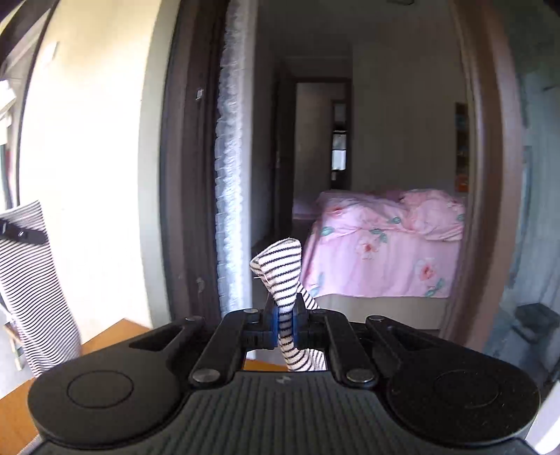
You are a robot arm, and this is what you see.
[request] Camera-to-wooden table seen at (x=104, y=339) range, in cm? Round it. Return JSON.
[reply] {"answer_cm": 37}
[request] Camera-wise, the point at (x=315, y=253) or the point at (x=398, y=119), which is closer? Return JSON.
[reply] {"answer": "point at (x=315, y=253)"}
[request] Can you tell if the pink bed seen at (x=385, y=245) is closer to the camera than the point at (x=84, y=149)? Return JSON.
[reply] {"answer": false}
[request] Compared with the point at (x=391, y=263), is the point at (x=487, y=164) farther from the camera? Return JSON.
[reply] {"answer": false}
[request] Along the viewing direction, how far away is the point at (x=355, y=250), in cm? Round it. Return JSON.
[reply] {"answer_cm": 106}
[request] How far is the pink bed seen at (x=385, y=245) from the point at (x=355, y=250), in cm? Round it. Return JSON.
[reply] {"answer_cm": 13}
